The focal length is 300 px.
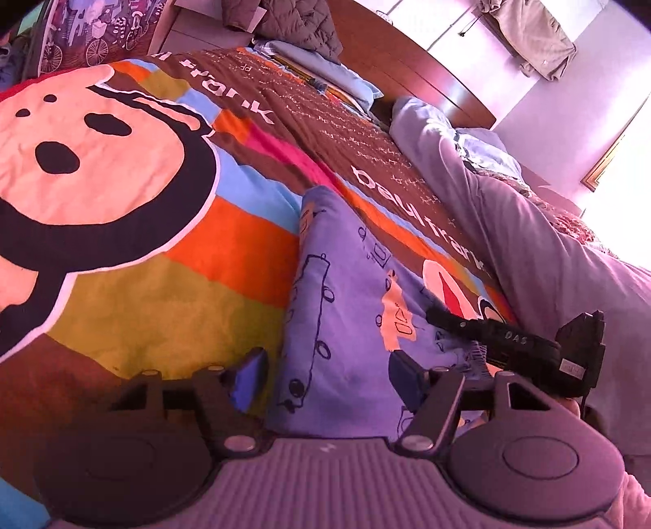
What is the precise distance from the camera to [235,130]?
13.87 inches

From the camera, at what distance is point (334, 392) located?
0.446 feet

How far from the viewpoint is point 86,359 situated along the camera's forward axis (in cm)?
9.0

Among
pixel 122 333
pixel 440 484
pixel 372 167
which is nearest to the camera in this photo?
pixel 440 484

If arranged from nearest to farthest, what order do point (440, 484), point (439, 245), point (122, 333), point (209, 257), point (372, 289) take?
point (440, 484) → point (122, 333) → point (209, 257) → point (372, 289) → point (439, 245)

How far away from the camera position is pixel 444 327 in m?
0.260

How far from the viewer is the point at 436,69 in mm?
1441

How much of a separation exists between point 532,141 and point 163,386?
6.845 ft

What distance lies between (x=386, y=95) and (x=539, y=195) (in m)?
1.030

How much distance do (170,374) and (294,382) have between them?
0.185 ft

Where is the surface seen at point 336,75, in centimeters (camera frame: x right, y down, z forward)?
(3.1, -98.7, 119.4)

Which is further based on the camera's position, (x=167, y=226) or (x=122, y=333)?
(x=167, y=226)

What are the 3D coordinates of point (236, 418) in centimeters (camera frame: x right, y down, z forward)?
(-2.4, 3.4, 6.9)

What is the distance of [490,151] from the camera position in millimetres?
1267

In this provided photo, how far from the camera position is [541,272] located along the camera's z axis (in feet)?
1.703

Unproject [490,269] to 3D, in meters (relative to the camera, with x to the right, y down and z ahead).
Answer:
(0.405, -0.037, 0.687)

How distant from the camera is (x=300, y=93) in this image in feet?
2.663

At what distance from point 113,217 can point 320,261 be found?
132 mm

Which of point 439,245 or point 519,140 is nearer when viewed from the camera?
point 439,245

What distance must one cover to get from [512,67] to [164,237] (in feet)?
7.732

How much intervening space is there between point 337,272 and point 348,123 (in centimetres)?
83.9

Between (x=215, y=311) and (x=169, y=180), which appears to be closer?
(x=215, y=311)

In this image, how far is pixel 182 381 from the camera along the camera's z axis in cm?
8.7
